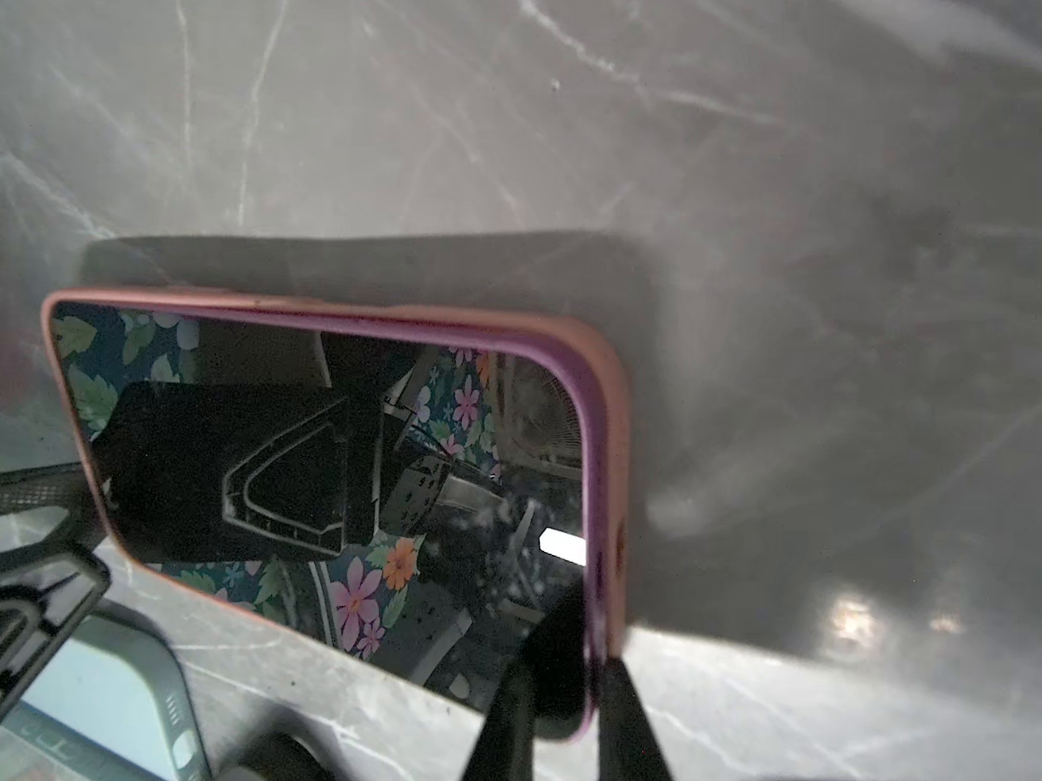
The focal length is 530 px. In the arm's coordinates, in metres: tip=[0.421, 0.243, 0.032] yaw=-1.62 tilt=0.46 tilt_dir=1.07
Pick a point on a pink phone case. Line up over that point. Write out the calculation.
Pink phone case: at (551, 339)
Going straight down, the gripper lands at: (564, 666)
Offset right in the image ≈ -0.003 m
Offset up in the image ≈ 0.057 m
Image right, in the arm's axes = (cos(yaw), sin(yaw)) = (cos(-1.62), sin(-1.62)) = (-0.049, -0.999)
Image up, in the arm's axes = (-sin(yaw), cos(yaw)) = (0.999, -0.049)
Move = offset right × image right + offset up × image up = -0.003 × (-0.049, -0.999) + 0.057 × (0.999, -0.049) = (0.057, 0.000) m
Target = tip + move = (0.421, 0.243) + (0.057, 0.000) = (0.478, 0.243) m
Length of the move = √(0.057² + 0.000²) = 0.057 m
Lined up before the move (within 0.02 m)? 0.057 ≥ 0.02, so no
